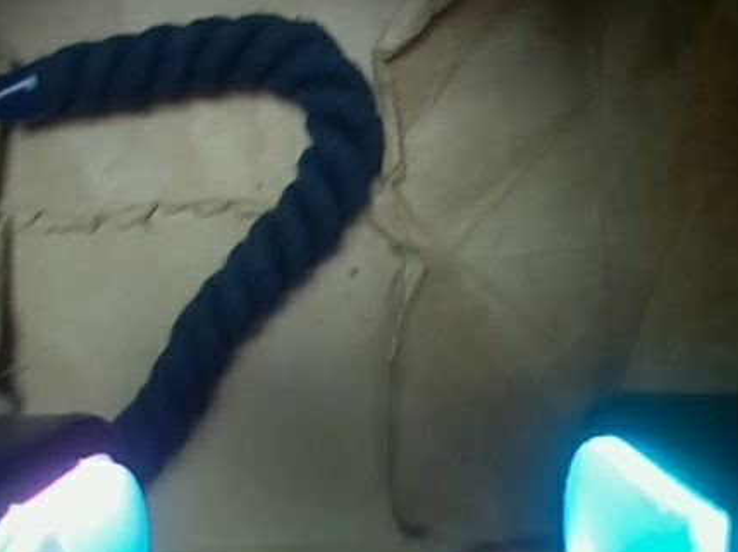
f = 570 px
Point (14, 344) has a depth from the camera of 14.4 centimeters.
The distance from the camera to point (580, 374) is 14.6 centimeters.
The actual distance between point (0, 374) and point (580, 374) is close to 15.1 centimeters.
Point (307, 150) lies at a distance from point (348, 165) of about 1.1 centimeters.
The distance between the lens and point (659, 66) is 12.7 centimeters.
The z-distance from the camera to point (26, 337) is 14.4 centimeters.
Looking through the camera, point (0, 374) is about 14.3 centimeters away.
The camera sees point (348, 165) at a depth of 13.1 centimeters.
